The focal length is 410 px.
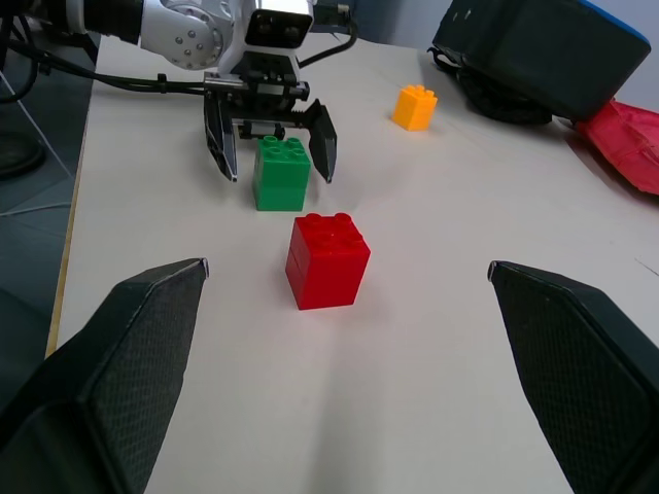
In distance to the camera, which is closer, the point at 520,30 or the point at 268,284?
the point at 268,284

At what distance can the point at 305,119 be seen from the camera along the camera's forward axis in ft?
1.08

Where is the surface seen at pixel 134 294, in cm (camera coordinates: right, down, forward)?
(-3.3, 0.9, 7.0)

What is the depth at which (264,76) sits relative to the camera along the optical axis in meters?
0.30

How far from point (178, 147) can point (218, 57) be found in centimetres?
8.4

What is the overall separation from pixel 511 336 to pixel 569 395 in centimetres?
2.2

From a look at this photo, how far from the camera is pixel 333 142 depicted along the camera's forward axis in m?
0.30

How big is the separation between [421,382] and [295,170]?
0.493ft

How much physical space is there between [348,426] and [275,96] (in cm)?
24.2

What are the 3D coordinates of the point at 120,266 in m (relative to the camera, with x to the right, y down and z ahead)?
(-0.106, 0.011, 0.210)

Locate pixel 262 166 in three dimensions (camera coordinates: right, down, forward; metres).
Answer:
(-0.040, -0.051, 0.262)

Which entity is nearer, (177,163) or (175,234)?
(175,234)

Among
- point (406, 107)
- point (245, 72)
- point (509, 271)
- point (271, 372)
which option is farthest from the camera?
point (406, 107)

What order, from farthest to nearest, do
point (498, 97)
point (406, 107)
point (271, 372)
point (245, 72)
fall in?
point (498, 97)
point (406, 107)
point (245, 72)
point (271, 372)

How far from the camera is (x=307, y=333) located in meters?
0.20

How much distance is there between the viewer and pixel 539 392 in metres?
0.08

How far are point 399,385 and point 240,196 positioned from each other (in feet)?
0.55

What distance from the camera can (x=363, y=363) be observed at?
0.20 meters

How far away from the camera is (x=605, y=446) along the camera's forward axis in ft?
0.20

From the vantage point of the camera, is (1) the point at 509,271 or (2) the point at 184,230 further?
(2) the point at 184,230

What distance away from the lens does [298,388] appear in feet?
0.58

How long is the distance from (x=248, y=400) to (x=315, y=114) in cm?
23.2

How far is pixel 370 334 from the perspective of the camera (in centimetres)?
21.0
